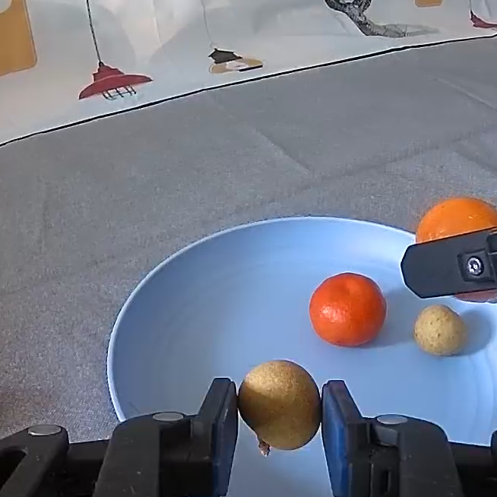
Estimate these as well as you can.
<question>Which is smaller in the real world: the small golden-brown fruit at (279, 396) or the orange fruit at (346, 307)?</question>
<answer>small golden-brown fruit</answer>
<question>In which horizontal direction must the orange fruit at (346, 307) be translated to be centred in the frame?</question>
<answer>left</answer>
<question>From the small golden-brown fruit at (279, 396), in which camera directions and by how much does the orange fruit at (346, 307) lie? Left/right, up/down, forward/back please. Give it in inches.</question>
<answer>right: 1.2 / up: 0.4 / forward: 5.2</answer>
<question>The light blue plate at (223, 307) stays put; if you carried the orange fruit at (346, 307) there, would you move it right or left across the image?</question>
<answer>left</answer>
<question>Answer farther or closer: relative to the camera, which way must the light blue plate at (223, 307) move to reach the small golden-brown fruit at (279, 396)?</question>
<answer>closer</answer>
